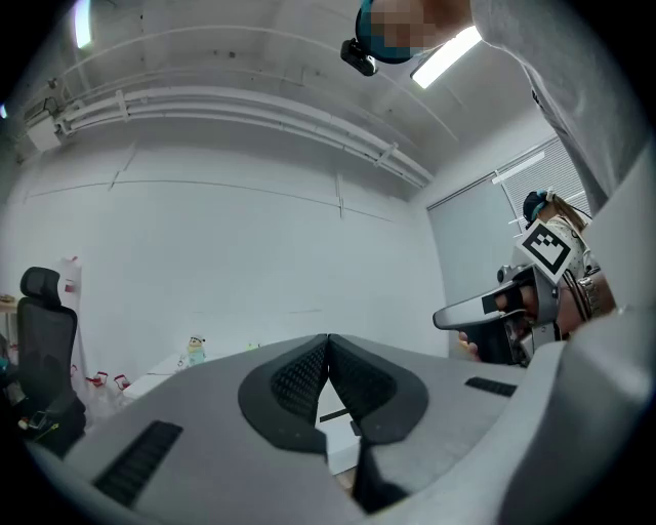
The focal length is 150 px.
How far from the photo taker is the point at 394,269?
1.44 meters

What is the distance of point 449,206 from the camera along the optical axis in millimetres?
1200

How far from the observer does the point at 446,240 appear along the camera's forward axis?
1.27m

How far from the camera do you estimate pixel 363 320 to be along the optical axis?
1.21m

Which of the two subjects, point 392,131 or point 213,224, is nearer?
point 213,224

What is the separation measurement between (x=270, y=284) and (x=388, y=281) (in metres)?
1.04

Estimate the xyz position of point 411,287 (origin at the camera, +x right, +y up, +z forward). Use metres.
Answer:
(0.910, -0.273, 1.509)

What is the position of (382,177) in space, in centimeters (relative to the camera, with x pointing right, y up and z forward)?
(66.3, 98.1, 161.0)

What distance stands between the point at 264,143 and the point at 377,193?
119.9cm

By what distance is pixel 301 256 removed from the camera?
1.09m

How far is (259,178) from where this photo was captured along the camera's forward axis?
1.04 m

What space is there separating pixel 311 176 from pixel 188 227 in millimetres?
1016

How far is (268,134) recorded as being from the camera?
1121 mm

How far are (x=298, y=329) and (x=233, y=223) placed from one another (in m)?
0.86

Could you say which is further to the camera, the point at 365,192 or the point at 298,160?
the point at 365,192

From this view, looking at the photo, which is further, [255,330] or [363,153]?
[363,153]

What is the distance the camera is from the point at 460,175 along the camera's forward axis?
104.8 cm

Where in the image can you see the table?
(165,368)
